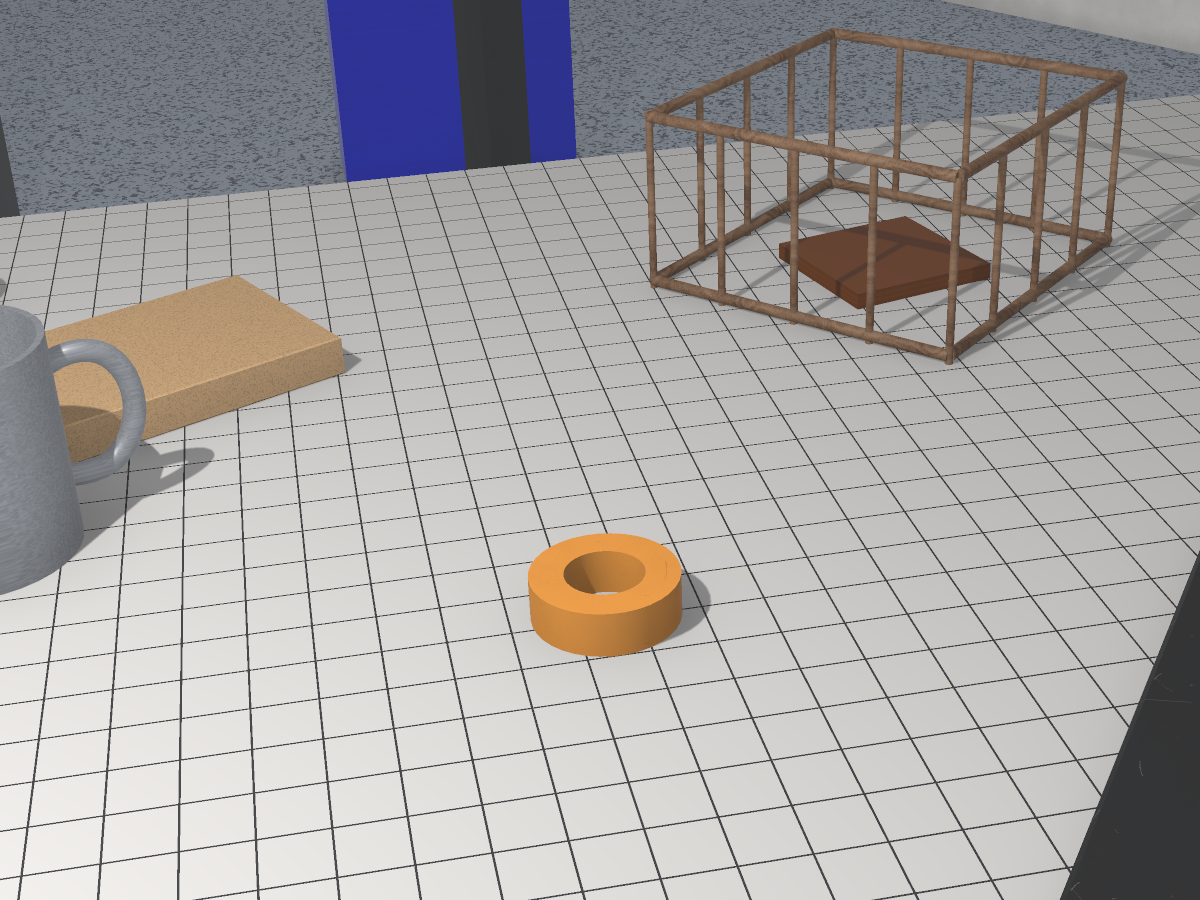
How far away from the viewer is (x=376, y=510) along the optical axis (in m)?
0.806

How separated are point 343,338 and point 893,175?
35.5 cm

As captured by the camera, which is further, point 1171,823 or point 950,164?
point 950,164

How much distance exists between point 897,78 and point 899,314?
0.183 m

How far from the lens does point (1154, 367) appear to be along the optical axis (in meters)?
0.899

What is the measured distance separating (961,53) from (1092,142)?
0.190 metres

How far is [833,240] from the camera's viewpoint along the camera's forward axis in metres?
1.039

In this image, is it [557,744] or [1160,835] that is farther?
[557,744]

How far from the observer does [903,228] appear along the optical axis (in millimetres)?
1051

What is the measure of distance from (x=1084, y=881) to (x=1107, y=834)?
2.4 cm

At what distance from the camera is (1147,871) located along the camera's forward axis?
56.4cm

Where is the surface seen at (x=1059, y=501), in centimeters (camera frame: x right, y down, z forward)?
(19.6, 2.2, 78.8)

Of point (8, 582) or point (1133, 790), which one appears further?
point (8, 582)

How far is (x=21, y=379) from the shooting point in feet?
2.405

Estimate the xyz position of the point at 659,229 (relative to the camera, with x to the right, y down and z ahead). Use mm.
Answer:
(35, -130, 1089)

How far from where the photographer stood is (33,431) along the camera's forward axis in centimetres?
74.4

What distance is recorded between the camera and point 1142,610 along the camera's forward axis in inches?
28.02
